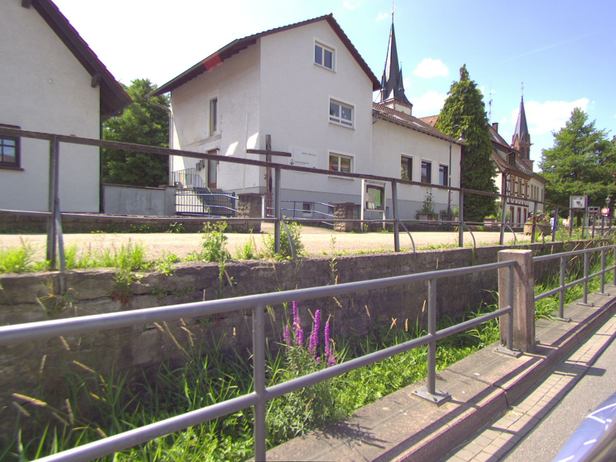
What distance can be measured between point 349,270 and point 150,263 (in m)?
2.18

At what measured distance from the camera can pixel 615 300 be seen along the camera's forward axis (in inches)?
298

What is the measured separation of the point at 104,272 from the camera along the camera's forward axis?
8.88 ft

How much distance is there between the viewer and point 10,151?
1026 centimetres

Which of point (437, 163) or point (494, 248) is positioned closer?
point (494, 248)

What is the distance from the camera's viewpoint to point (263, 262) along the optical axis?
3.72m

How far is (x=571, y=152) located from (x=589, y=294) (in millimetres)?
49691

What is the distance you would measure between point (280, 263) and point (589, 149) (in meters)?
58.8

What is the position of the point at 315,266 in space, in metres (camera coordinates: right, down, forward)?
(0.08, 0.35, 4.00)

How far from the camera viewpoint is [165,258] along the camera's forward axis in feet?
10.4

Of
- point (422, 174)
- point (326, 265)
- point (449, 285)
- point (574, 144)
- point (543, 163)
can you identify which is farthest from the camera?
point (543, 163)

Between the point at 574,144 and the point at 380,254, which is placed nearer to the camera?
the point at 380,254

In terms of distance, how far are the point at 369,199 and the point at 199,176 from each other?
10.6 m

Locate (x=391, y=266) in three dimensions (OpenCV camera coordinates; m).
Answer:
(1.05, 0.43, 4.85)

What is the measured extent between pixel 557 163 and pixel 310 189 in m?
43.6

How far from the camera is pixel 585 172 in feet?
156

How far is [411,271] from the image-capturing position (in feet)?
16.8

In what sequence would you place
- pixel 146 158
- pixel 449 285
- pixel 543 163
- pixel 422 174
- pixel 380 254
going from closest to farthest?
pixel 380 254 < pixel 449 285 < pixel 422 174 < pixel 146 158 < pixel 543 163

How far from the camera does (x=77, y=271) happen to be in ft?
8.67

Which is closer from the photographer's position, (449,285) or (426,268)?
(426,268)

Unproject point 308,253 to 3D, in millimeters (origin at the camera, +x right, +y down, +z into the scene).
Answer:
(4, 252, 4357)

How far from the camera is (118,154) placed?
30421mm

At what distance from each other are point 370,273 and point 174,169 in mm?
20476
